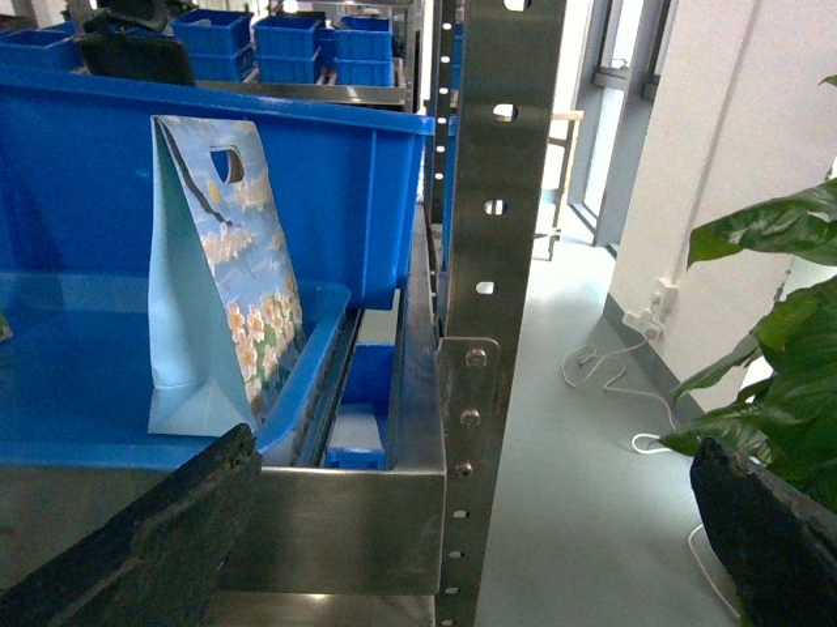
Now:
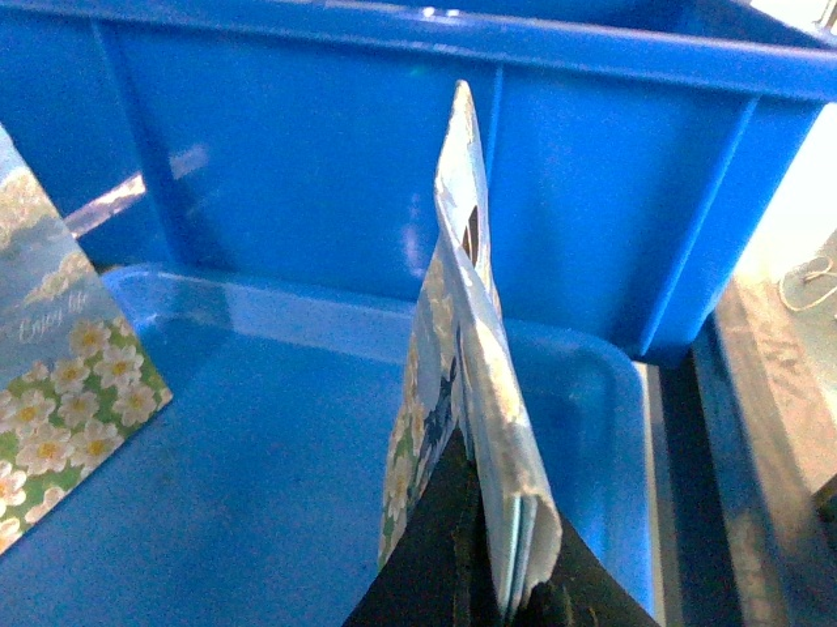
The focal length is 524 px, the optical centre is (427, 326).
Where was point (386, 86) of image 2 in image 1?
hidden
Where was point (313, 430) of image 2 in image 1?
[129, 345]
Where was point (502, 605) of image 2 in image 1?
on the gripper
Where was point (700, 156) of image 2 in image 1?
[360, 165]
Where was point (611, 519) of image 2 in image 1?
[318, 338]
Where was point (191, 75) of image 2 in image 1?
[46, 120]
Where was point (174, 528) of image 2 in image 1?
[15, 387]
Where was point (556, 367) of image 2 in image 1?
[304, 302]
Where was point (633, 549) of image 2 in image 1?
[327, 343]
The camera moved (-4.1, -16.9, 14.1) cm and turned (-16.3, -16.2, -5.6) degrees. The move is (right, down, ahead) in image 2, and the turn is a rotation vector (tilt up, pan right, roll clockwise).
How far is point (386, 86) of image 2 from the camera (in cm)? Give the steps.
Same point in image 1: hidden, so can't triangulate
Estimated depth ≈ 23.1 cm
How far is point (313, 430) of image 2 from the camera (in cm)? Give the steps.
Same point in image 1: (129, 345)
Lens distortion: small
With the camera's turn undone = (129, 345) rotated by (16.3, 16.2, 5.6) degrees = (302, 178)
Disparity in y = 178 - 430 = -252 px
Pixels from centre = 178 - 326 = -148 px
Depth = (focal length · move down - pixels from centre · move ahead) / disparity = (524 · (-16.9) - (-148) · 14.1) / (-252) = (-8855.6 - (-2086.8)) / (-252) = -6768.8 / (-252) = 26.9 cm
